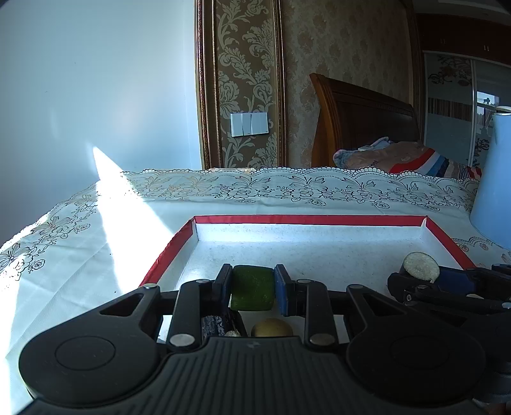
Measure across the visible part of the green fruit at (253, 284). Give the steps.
Real size ~ 2.9 cm
Opposite edges: (252, 311), (255, 265)
Apparent size = sqrt((255 - 252)**2 + (311 - 265)**2) = 46 px
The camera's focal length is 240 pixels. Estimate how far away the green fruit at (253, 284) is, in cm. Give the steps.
Depth = focal length * real size / apparent size = 240 * 2.9 / 46 = 15.1 cm
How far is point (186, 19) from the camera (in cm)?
61.3
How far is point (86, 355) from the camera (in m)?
0.044
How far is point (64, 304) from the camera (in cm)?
17.9
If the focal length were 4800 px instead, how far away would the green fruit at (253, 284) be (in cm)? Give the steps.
Depth = focal length * real size / apparent size = 4800 * 2.9 / 46 = 302.6 cm
